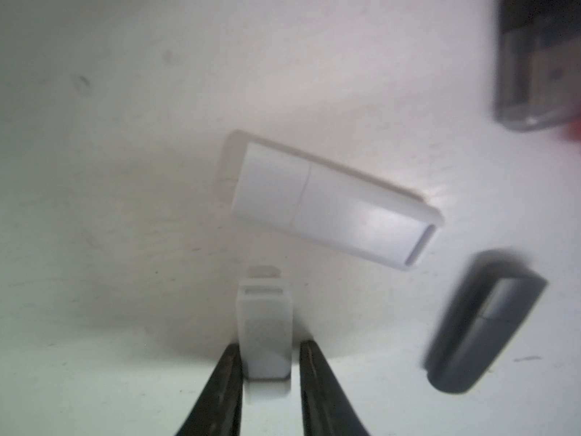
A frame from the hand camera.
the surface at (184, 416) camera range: 11cm
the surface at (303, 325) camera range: 9cm
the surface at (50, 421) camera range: 11cm
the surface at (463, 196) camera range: 7cm
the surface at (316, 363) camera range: 8cm
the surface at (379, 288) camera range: 8cm
